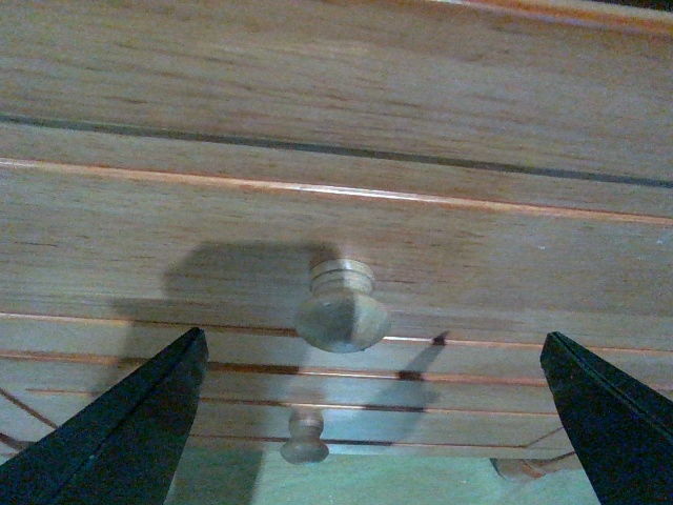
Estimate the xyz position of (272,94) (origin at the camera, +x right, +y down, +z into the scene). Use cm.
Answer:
(-1.0, -2.6, 6.6)

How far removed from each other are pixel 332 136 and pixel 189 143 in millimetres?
24

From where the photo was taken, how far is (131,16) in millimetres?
57

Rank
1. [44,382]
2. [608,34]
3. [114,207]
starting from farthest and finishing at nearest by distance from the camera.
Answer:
[44,382], [114,207], [608,34]

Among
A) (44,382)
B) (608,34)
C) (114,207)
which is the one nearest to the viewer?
(608,34)

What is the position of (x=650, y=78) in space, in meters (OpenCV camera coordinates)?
(0.049, -0.028, 0.065)

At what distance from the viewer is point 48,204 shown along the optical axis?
8.1 centimetres

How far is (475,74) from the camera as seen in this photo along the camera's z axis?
6.4 centimetres

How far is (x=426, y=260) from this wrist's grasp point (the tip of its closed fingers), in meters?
0.024

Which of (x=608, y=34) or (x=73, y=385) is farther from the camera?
(x=73, y=385)

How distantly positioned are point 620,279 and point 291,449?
15.4cm

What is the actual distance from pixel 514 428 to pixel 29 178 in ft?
0.739

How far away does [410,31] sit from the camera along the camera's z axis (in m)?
0.059

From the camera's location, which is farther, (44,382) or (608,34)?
(44,382)

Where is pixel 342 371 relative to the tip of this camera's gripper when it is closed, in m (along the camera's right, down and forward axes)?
(-0.007, 0.021, 0.056)

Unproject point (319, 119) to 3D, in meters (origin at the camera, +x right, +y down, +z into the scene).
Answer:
(-0.003, -0.023, 0.069)

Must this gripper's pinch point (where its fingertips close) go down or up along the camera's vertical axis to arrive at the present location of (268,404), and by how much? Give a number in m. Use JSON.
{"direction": "down", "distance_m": 0.042}

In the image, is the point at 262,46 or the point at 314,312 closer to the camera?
the point at 262,46

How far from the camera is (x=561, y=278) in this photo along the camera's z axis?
0.347ft

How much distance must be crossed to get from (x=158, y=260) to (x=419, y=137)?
6.4cm

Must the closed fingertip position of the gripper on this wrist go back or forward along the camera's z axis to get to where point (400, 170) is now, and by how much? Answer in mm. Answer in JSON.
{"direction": "back", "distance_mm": 25}

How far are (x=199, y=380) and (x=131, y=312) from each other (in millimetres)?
38

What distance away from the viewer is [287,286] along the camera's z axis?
0.105 meters

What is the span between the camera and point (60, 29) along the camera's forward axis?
5.7 centimetres

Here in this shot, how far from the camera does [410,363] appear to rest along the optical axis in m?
0.152

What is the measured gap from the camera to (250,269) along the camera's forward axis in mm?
99

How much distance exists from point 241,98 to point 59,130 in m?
0.031
